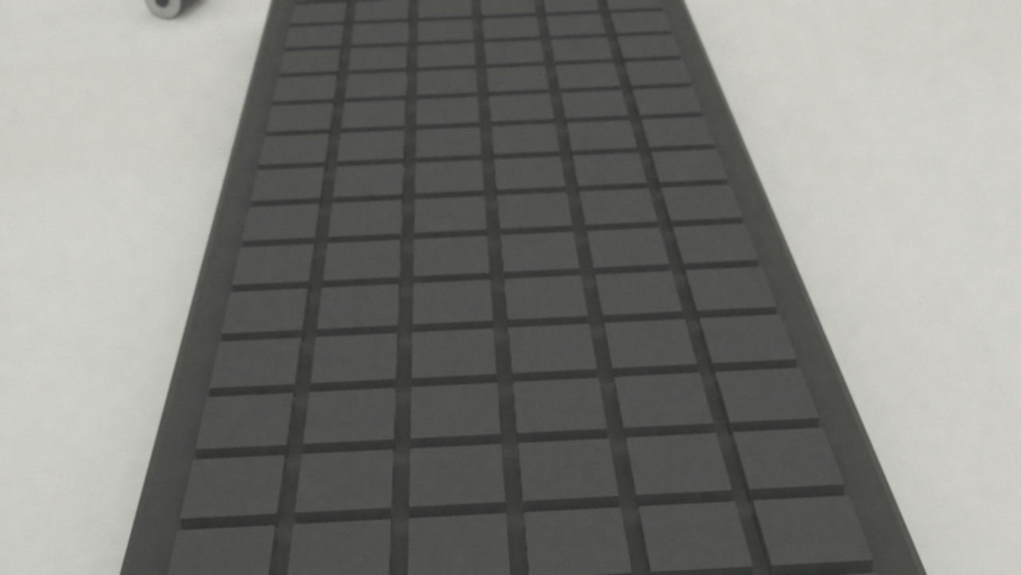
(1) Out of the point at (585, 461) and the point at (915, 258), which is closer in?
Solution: the point at (585, 461)
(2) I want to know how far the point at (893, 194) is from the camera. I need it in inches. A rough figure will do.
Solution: ~15 inches
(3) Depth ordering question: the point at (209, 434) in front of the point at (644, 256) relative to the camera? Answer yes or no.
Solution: yes
